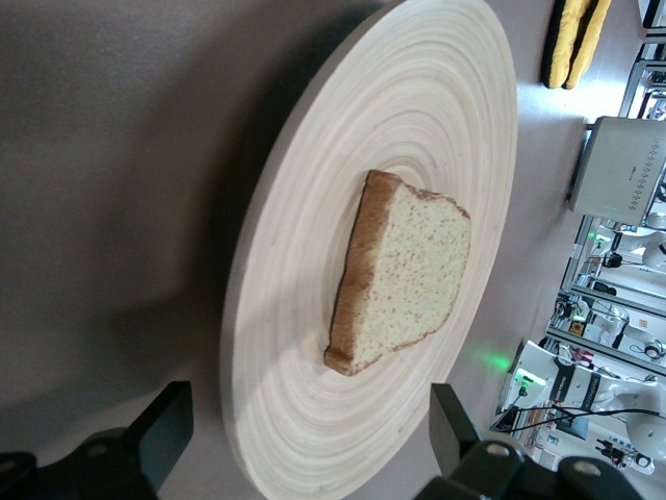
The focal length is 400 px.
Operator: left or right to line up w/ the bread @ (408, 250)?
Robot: My answer: right.
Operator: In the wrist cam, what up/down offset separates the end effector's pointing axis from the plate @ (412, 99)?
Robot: 14.1 centimeters up in the tool frame.
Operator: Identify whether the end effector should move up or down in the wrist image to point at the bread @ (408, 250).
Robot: Looks like up.
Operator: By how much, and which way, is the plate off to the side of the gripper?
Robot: Roughly 5.2 centimeters right for the plate.
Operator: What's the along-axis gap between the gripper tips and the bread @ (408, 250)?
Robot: 9.2 centimeters forward.
